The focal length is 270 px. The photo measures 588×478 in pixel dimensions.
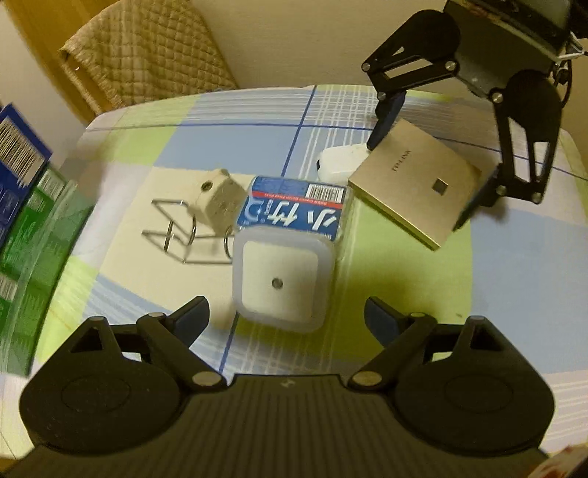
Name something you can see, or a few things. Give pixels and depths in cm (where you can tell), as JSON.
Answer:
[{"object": "square white night light", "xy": [281, 278], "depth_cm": 16.5}, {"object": "blue-labelled clear box", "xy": [294, 213]}, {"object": "wire stand", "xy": [176, 228]}, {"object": "white plug adapter", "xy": [217, 199], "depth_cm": 20.3}]

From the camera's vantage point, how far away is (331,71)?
748mm

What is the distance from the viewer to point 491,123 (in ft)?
0.79

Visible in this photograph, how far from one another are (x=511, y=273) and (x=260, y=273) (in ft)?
0.65

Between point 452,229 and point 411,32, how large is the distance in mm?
156

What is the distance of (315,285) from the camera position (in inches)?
6.26

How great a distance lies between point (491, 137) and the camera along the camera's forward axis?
231 millimetres

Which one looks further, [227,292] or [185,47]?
[185,47]

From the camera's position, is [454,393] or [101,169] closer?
[454,393]

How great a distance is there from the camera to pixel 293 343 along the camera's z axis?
0.600 feet

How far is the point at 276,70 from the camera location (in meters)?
0.78

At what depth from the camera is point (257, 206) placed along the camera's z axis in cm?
20.6

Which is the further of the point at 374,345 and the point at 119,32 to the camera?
the point at 119,32

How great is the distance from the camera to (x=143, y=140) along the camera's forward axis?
0.34 metres

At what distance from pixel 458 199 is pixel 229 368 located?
0.22 metres

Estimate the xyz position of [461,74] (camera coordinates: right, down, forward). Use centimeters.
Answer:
(11.9, -10.9, 13.7)

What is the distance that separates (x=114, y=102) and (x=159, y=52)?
182 mm

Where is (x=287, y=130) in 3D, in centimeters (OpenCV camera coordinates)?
(0.0, -11.2, 28.6)
